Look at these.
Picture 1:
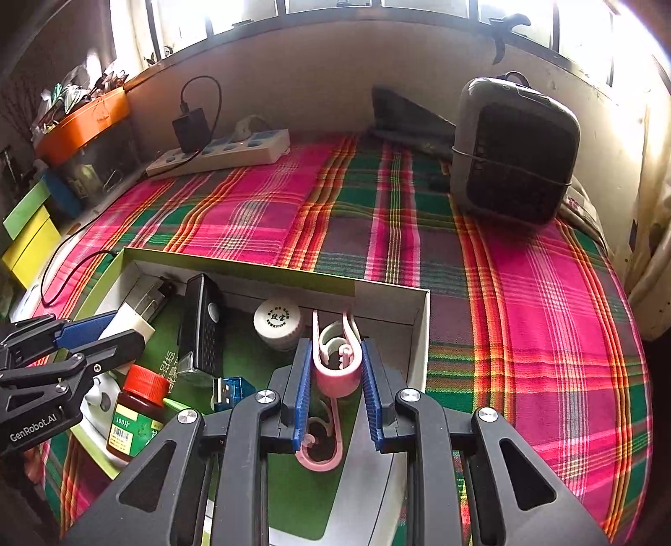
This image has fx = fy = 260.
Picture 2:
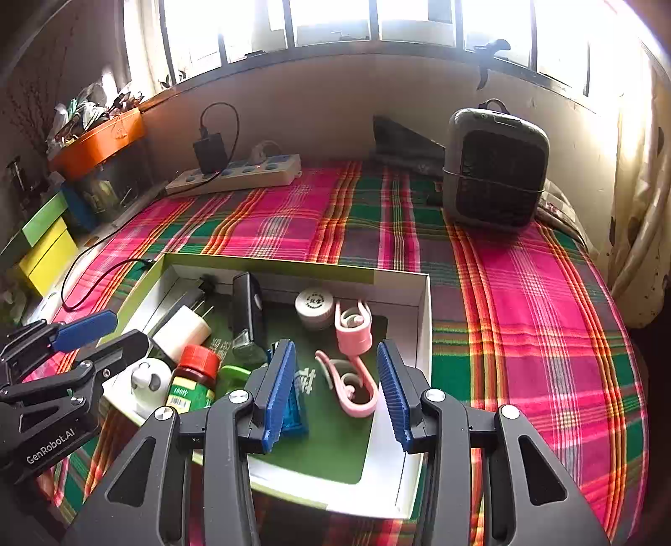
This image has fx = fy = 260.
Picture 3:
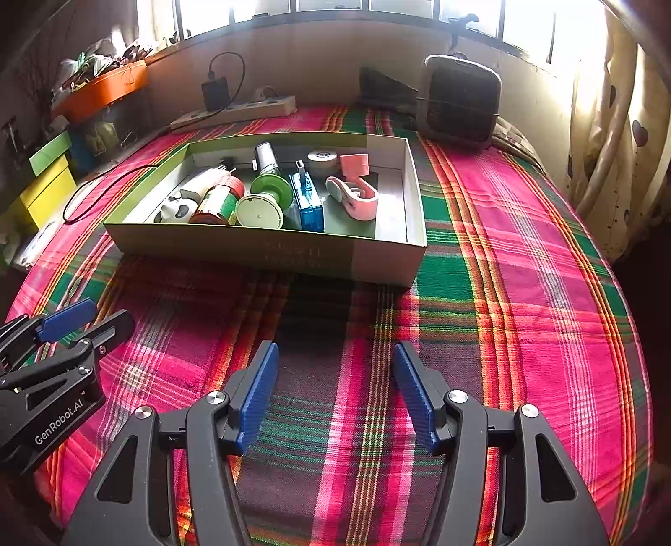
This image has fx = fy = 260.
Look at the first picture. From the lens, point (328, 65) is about 276 millimeters away.
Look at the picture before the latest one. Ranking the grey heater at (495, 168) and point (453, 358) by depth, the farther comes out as the grey heater at (495, 168).
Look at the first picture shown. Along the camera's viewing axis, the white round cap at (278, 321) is 133 millimeters out.
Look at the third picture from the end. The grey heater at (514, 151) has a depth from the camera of 148 millimeters.
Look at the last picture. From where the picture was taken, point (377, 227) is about 180 millimeters away.
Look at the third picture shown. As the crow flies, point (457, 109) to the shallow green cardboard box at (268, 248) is 312 millimeters.
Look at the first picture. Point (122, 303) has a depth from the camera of 173 millimeters.
